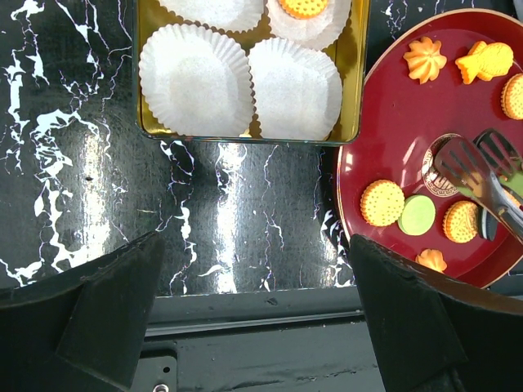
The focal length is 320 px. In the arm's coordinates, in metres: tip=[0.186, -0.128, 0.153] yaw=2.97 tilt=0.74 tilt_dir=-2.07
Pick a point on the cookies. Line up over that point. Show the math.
Cookies: at (382, 202)
Spot straight below the gripper: (212, 193)
Gap right in the image ≈ 0.168 m
Gap up in the image ≈ -0.011 m
Image right, in the arm's axes = (cos(yaw), sin(yaw)) = (cos(2.97), sin(2.97)) = (-0.985, 0.171)
Image up, in the arm's axes = (-sin(yaw), cos(yaw)) = (-0.171, -0.985)
Move = gap right × image right + gap up × image up = 0.168 × (-0.985, 0.171) + (-0.011) × (-0.171, -0.985) = (-0.164, 0.040) m
New position = tip + move = (0.186, -0.128) + (-0.164, 0.040) = (0.022, -0.088) m
Length of the move = √((-0.164)² + 0.040²) = 0.169 m
Lined up before the move (within 0.02 m)? 0.169 ≥ 0.02, so no
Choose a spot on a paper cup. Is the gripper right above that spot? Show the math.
Paper cup: at (331, 20)
Spot straight below the gripper: (212, 193)
Gap right in the image ≈ 0.101 m
Gap up in the image ≈ 0.153 m
Image right, in the arm's axes = (cos(yaw), sin(yaw)) = (cos(2.97), sin(2.97)) = (-0.985, 0.171)
Image up, in the arm's axes = (-sin(yaw), cos(yaw)) = (-0.171, -0.985)
Move = gap right × image right + gap up × image up = 0.101 × (-0.985, 0.171) + 0.153 × (-0.171, -0.985) = (-0.126, -0.133) m
New position = tip + move = (0.186, -0.128) + (-0.126, -0.133) = (0.060, -0.261) m
Length of the move = √((-0.126)² + (-0.133)²) = 0.183 m
Lined up (within 0.02 m)? 0.183 ≥ 0.02, so no
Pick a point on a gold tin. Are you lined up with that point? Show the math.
Gold tin: at (353, 82)
Spot straight below the gripper: (212, 193)
Gap right in the image ≈ 0.111 m
Gap up in the image ≈ 0.097 m
Image right, in the arm's axes = (cos(yaw), sin(yaw)) = (cos(2.97), sin(2.97)) = (-0.985, 0.171)
Image up, in the arm's axes = (-sin(yaw), cos(yaw)) = (-0.171, -0.985)
Move = gap right × image right + gap up × image up = 0.111 × (-0.985, 0.171) + 0.097 × (-0.171, -0.985) = (-0.126, -0.077) m
New position = tip + move = (0.186, -0.128) + (-0.126, -0.077) = (0.060, -0.205) m
Length of the move = √((-0.126)² + (-0.077)²) = 0.148 m
Lined up (within 0.02 m)? 0.148 ≥ 0.02, so no
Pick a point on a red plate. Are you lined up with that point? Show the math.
Red plate: at (392, 114)
Spot straight below the gripper: (212, 193)
Gap right in the image ≈ 0.181 m
Gap up in the image ≈ 0.077 m
Image right, in the arm's axes = (cos(yaw), sin(yaw)) = (cos(2.97), sin(2.97)) = (-0.985, 0.171)
Image up, in the arm's axes = (-sin(yaw), cos(yaw)) = (-0.171, -0.985)
Move = gap right × image right + gap up × image up = 0.181 × (-0.985, 0.171) + 0.077 × (-0.171, -0.985) = (-0.191, -0.045) m
New position = tip + move = (0.186, -0.128) + (-0.191, -0.045) = (-0.005, -0.173) m
Length of the move = √((-0.191)² + (-0.045)²) = 0.196 m
Lined up (within 0.02 m)? 0.196 ≥ 0.02, so no
